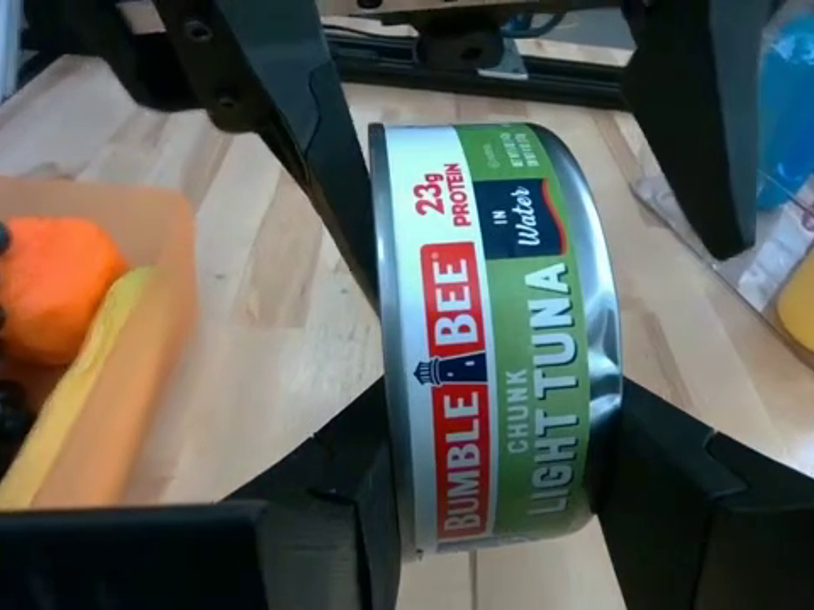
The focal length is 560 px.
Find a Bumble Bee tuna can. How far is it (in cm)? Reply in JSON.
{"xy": [492, 331], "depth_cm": 8.0}
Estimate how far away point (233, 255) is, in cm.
35.1
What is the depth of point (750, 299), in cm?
38.2
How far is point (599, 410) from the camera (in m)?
0.083
